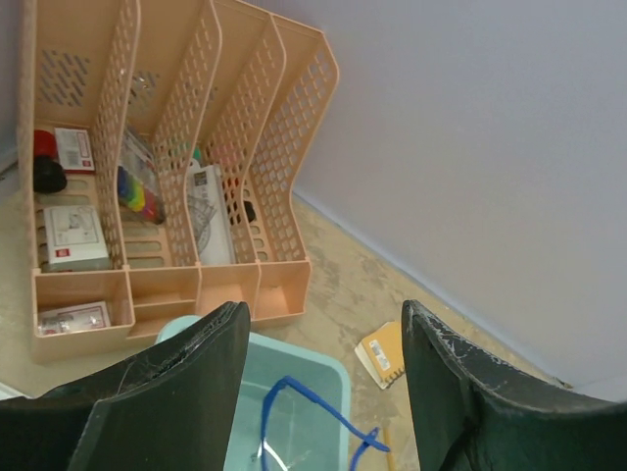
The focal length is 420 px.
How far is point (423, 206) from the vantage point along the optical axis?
737mm

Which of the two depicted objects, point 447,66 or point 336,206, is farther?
point 336,206

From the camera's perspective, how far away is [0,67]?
1.564 feet

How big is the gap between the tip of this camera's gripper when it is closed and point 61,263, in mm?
395

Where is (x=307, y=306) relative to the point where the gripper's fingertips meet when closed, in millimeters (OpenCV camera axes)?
(-13, 88, 530)

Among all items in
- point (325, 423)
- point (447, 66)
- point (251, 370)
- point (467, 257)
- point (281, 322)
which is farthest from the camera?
point (467, 257)

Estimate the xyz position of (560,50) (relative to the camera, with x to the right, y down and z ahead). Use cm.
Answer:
(31.1, -23.2, 50.3)

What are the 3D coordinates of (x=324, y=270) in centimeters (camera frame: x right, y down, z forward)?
(2.1, 6.1, 73.5)

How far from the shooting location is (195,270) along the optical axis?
0.514m

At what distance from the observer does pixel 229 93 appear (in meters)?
0.611

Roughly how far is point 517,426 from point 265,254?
0.637 metres

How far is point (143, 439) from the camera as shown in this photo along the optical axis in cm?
7.3

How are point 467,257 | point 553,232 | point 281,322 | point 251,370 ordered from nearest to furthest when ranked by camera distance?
point 251,370, point 281,322, point 553,232, point 467,257

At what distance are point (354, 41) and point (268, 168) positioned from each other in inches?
9.02

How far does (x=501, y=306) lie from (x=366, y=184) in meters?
0.396

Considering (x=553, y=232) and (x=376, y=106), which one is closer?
(x=376, y=106)

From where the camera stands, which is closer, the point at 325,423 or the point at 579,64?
the point at 325,423

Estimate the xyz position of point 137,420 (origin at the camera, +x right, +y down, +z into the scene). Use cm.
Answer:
(-2.9, 3.0, 7.1)

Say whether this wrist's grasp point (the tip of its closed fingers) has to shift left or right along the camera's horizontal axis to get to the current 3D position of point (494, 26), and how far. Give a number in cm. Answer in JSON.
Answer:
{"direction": "right", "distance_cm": 22.3}

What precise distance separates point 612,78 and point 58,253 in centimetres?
68.2

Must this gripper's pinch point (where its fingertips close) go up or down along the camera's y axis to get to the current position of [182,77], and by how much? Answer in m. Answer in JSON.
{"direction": "up", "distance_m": 0.225}

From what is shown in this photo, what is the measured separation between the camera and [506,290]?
0.814m

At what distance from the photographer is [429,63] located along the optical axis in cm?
56.6

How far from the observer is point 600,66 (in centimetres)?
50.0

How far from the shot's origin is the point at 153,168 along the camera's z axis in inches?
24.68

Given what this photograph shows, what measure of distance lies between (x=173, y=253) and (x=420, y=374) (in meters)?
0.519

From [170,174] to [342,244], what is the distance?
33.5 centimetres
